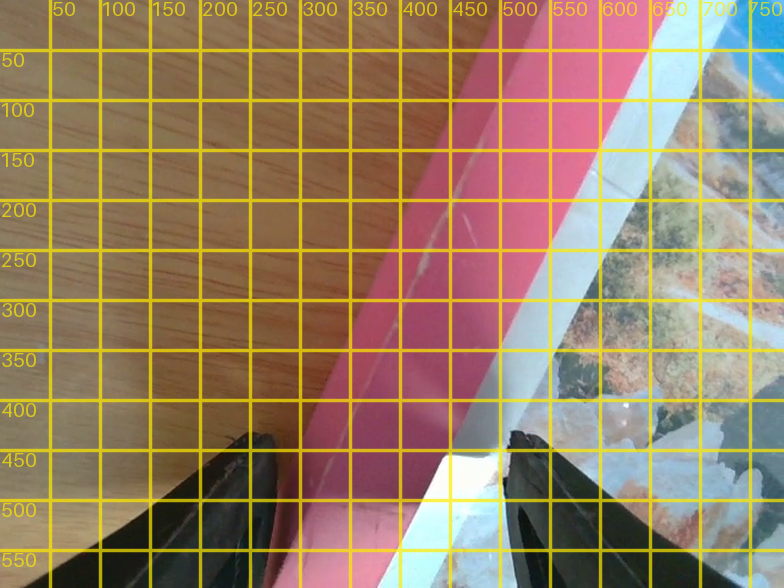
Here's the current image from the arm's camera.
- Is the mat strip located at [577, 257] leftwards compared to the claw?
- No
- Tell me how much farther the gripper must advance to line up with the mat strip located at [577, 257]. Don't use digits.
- One inch
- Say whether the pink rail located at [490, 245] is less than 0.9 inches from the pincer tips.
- No
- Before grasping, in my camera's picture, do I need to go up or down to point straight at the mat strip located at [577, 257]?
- Up
